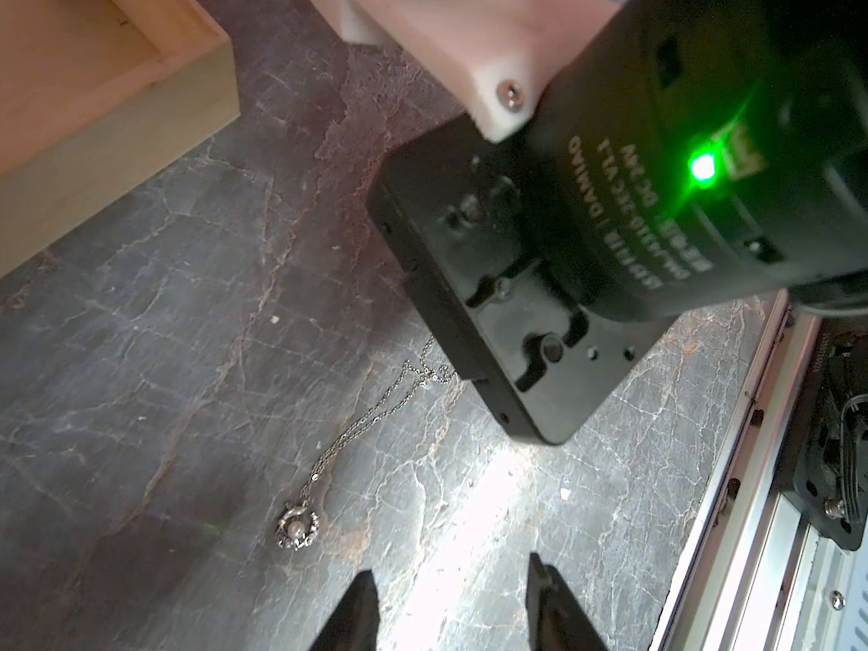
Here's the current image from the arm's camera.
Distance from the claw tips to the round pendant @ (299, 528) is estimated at 85 millimetres.
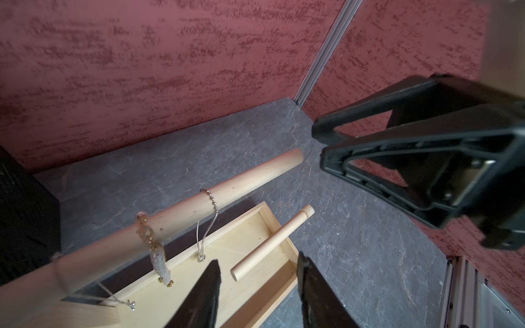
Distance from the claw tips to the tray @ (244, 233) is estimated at 302 millimetres.
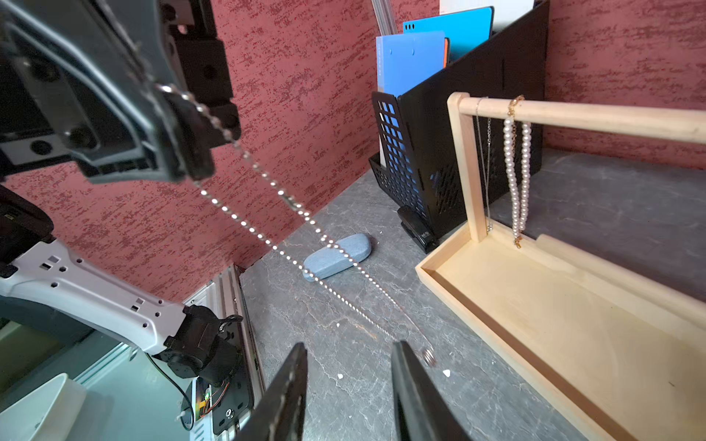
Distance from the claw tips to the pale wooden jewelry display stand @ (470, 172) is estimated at 333 millimetres.
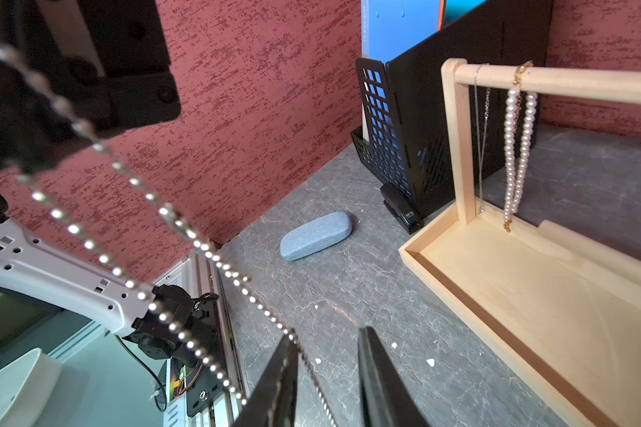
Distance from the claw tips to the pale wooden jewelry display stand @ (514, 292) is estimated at 340 millimetres.
